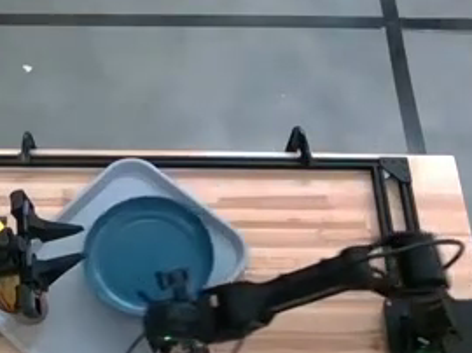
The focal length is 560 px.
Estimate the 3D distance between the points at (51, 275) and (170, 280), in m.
0.225
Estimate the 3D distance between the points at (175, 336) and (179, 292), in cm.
13.6
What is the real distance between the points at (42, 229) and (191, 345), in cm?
33.7
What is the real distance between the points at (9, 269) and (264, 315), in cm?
35.6
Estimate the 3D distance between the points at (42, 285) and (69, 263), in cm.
4.7
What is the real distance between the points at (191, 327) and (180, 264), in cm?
14.9
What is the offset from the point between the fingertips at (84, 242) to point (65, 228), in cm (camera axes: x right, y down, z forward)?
-2.7, -2.0, 0.2
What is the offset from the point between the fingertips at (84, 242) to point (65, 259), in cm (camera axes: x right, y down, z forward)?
-2.4, 2.4, -1.7
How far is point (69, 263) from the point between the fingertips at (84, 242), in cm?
3.8
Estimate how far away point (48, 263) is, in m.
0.759
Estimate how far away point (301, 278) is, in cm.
73.7
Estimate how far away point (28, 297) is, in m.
0.725
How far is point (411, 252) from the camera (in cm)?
70.0
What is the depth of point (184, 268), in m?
0.940
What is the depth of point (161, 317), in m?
0.811
